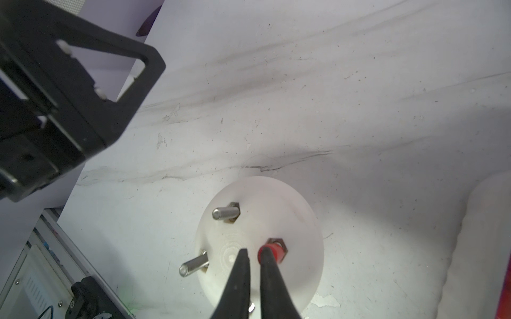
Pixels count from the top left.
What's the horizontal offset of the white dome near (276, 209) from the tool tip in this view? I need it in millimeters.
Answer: right: 17mm
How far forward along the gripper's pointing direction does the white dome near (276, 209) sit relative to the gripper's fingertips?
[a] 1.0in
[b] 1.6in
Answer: b
